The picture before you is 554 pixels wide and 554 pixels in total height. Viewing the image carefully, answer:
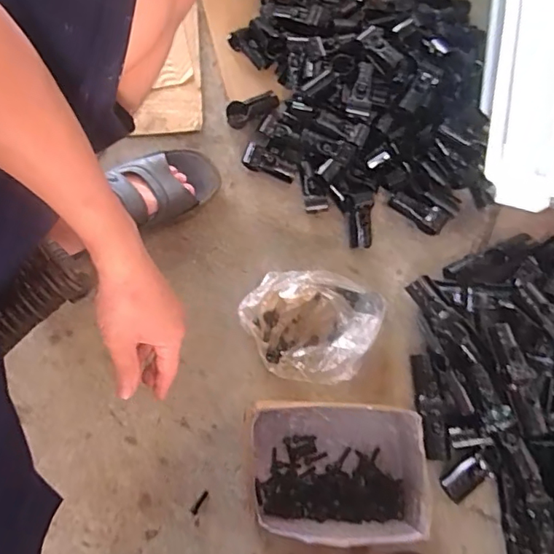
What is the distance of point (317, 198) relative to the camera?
77.2cm

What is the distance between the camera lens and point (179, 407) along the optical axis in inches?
28.34

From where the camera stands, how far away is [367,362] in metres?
0.780

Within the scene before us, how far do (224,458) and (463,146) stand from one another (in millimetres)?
548

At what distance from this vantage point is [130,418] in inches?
27.95

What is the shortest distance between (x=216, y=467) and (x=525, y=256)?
0.505m

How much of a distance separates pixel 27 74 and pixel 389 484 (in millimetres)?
639

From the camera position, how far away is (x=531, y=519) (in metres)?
0.728

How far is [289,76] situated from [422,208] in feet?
0.925

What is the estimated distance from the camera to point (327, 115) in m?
0.762

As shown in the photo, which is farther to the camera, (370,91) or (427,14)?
(427,14)

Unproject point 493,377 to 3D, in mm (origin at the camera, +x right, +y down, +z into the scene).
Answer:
(265, 119, 727)

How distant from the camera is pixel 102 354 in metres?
0.728

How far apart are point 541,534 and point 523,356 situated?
0.207 m

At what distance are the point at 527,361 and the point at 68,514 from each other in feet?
1.982

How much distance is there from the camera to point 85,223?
42.5 cm

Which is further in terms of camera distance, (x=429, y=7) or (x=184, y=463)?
(x=429, y=7)

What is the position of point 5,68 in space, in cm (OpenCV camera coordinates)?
(-19.9, -15.2, 35.2)

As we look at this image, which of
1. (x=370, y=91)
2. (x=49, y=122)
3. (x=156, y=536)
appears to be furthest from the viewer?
(x=370, y=91)

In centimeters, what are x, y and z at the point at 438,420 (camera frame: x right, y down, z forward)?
(20.1, 17.8, 74.3)

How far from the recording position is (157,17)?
1.402 feet

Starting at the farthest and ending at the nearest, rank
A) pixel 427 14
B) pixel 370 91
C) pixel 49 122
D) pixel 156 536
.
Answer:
pixel 427 14 → pixel 370 91 → pixel 156 536 → pixel 49 122
